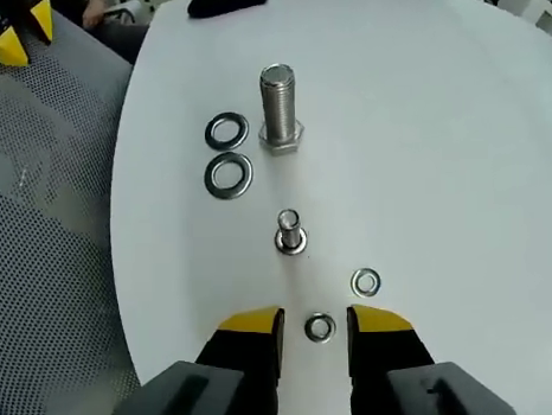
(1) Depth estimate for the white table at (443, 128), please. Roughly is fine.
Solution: 18 cm
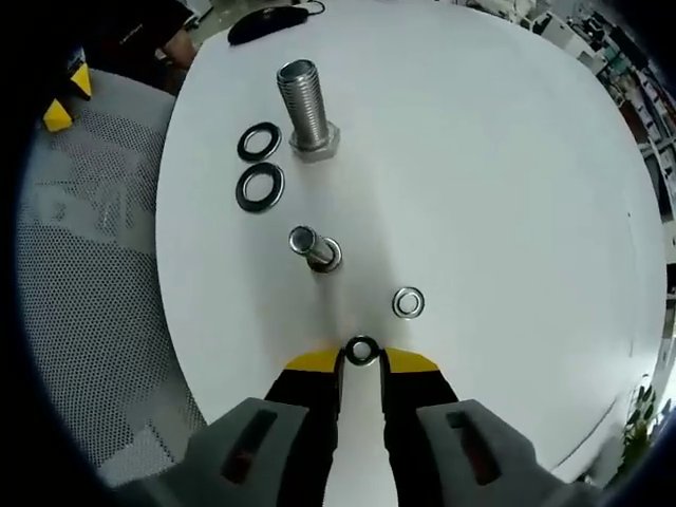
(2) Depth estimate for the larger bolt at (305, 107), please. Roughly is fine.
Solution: 9 cm
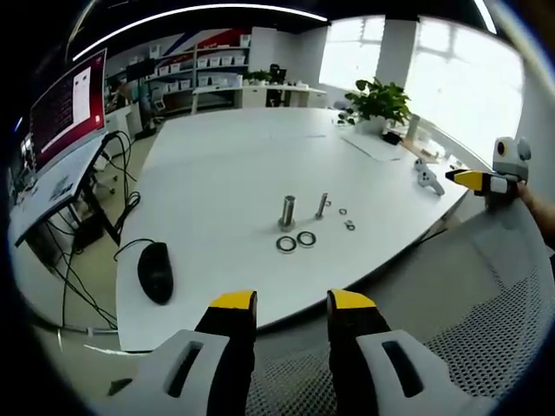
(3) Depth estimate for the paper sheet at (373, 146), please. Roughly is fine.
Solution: 75 cm
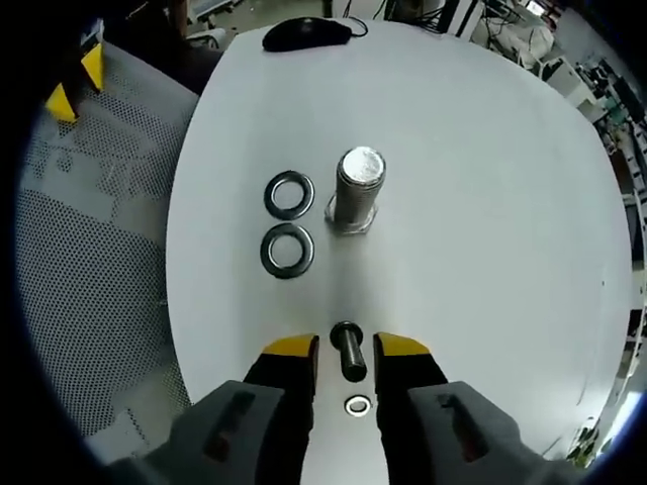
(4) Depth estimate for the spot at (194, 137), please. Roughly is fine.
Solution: 16 cm
